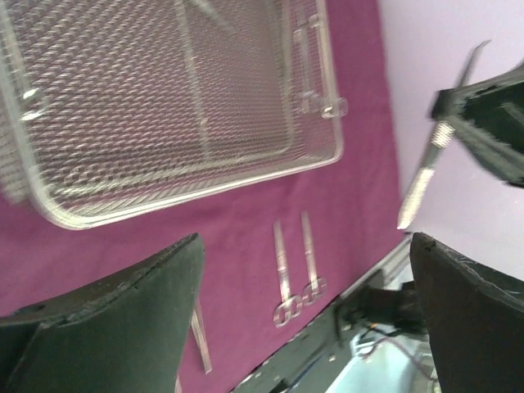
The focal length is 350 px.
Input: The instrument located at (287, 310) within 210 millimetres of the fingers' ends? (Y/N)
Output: N
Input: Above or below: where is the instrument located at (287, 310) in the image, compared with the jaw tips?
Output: below
